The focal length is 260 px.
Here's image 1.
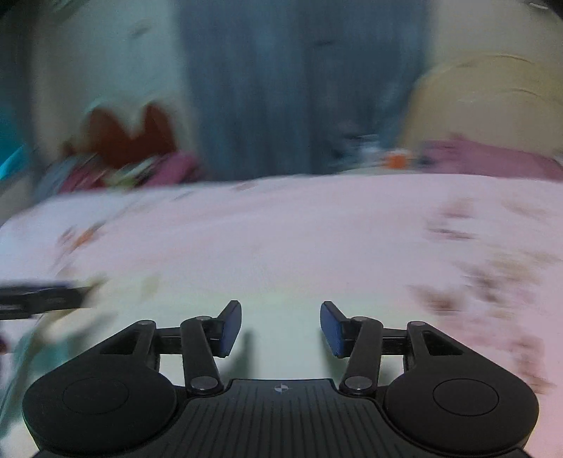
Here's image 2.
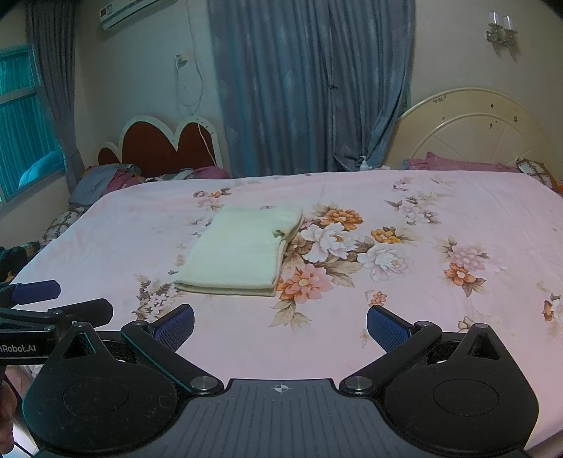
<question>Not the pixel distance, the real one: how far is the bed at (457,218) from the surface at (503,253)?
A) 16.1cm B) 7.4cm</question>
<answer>A</answer>
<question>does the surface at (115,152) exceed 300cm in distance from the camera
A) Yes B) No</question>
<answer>B</answer>
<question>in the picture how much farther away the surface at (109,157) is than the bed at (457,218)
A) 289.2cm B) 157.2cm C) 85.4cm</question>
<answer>B</answer>
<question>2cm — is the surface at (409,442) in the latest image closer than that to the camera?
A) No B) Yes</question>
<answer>A</answer>
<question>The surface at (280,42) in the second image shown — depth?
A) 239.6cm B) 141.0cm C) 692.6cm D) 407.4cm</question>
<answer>B</answer>
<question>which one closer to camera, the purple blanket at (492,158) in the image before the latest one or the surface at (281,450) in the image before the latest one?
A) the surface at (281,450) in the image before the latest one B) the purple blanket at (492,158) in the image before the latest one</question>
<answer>A</answer>
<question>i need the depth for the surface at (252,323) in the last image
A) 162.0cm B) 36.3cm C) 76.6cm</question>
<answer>B</answer>
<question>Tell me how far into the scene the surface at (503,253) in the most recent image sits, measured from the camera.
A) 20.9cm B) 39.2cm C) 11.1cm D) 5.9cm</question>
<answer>B</answer>
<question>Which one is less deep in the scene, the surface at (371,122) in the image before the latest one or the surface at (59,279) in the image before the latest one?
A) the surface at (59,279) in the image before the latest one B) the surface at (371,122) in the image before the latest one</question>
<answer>A</answer>
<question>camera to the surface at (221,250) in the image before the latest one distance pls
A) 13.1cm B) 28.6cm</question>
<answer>B</answer>
